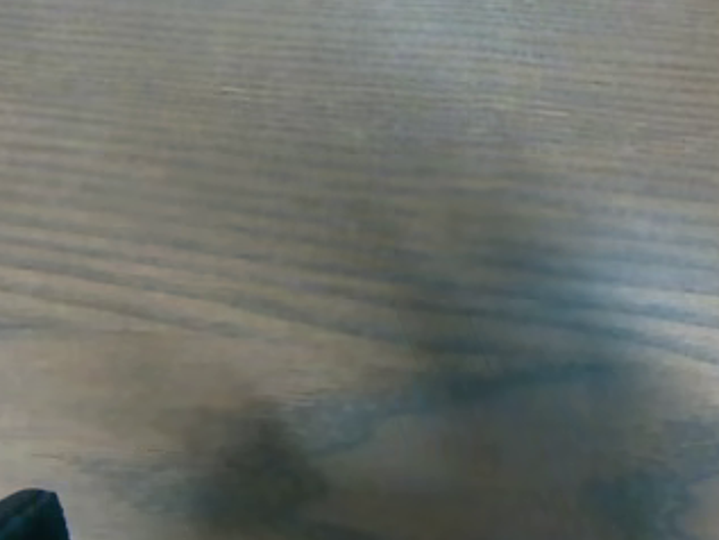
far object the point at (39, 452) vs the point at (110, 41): The point at (110, 41)
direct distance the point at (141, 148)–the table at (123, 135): 0.008 m
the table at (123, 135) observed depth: 0.224 m
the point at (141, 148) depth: 0.222 m
